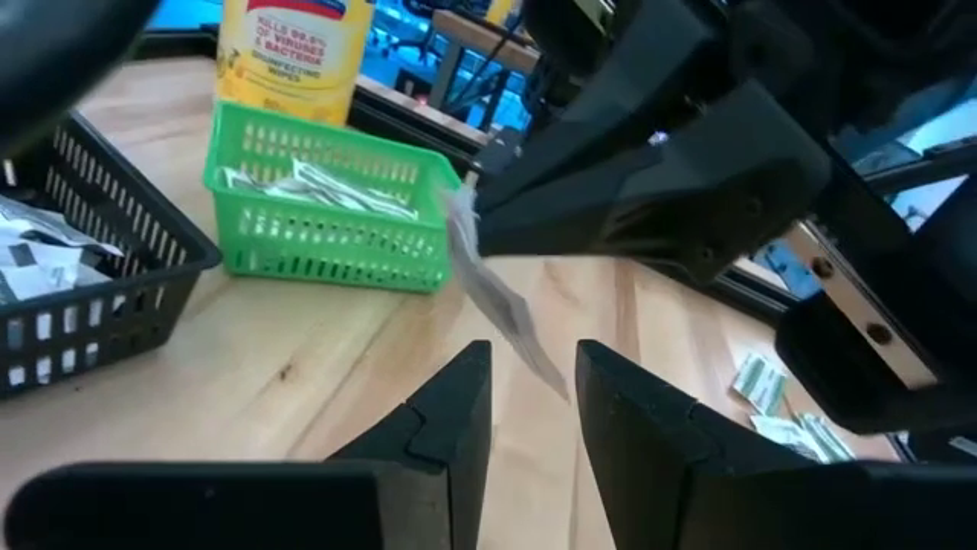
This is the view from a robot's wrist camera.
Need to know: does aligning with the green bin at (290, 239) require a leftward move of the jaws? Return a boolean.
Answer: true
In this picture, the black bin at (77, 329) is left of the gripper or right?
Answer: left
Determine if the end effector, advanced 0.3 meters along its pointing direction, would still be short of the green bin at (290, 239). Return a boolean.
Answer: false
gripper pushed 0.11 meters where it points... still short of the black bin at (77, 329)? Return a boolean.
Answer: false
